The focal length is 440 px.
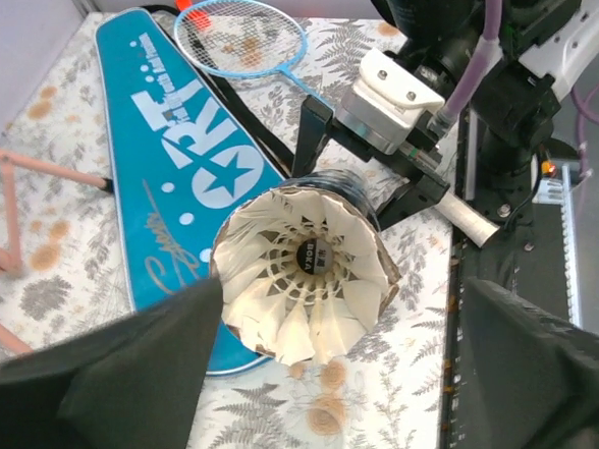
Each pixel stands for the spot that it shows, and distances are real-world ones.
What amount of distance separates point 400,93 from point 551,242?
1.169 ft

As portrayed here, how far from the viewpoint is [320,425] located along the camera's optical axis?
442 mm

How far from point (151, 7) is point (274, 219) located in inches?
33.08

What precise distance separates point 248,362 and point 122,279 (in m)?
0.212

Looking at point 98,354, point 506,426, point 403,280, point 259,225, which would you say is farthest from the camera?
point 403,280

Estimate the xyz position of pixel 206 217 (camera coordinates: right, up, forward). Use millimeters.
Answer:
(-119, 9, 589)

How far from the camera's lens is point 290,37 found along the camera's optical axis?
2.474ft

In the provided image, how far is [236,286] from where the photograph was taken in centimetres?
16.9

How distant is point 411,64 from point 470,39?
0.158 ft

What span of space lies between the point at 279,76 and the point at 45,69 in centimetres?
42.7

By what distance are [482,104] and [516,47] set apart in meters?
0.146

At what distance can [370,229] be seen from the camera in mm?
155

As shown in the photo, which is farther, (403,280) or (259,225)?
(403,280)

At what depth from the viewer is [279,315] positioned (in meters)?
0.173

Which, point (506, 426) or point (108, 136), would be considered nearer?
point (506, 426)

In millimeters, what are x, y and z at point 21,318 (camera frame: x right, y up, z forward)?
(-338, -116, 576)

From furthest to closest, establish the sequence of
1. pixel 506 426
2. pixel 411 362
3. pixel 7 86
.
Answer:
pixel 7 86, pixel 411 362, pixel 506 426

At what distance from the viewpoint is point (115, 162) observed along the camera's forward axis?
65.4 cm

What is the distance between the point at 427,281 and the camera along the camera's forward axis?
0.497m

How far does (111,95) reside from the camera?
73.7 cm

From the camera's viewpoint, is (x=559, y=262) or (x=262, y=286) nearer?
(x=262, y=286)

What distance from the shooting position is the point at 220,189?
0.606 meters

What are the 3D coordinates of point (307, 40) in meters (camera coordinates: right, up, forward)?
(0.015, 0.311, 0.749)
